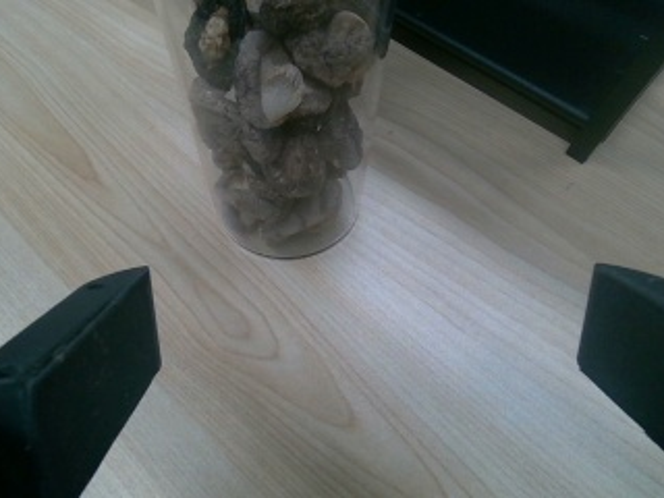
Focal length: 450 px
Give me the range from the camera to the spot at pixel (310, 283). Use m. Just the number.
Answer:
0.172
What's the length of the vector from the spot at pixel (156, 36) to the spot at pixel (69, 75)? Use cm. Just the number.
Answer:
5.1
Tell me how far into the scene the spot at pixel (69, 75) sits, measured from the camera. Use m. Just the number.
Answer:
0.225
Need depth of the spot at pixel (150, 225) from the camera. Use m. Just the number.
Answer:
0.181
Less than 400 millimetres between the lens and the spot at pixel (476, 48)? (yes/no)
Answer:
yes
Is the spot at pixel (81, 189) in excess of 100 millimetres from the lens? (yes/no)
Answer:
yes
